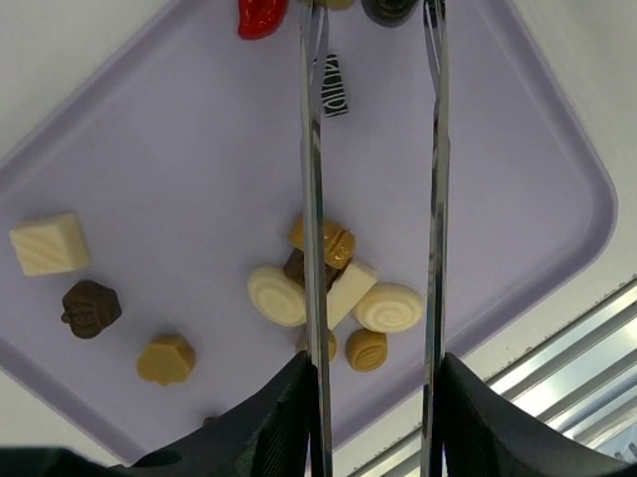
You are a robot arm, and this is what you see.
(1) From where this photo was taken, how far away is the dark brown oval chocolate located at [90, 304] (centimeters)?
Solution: 24
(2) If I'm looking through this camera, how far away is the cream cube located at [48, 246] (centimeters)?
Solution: 23
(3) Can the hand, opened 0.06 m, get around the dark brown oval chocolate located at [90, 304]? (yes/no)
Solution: yes
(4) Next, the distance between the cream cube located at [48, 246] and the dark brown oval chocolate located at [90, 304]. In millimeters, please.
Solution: 32
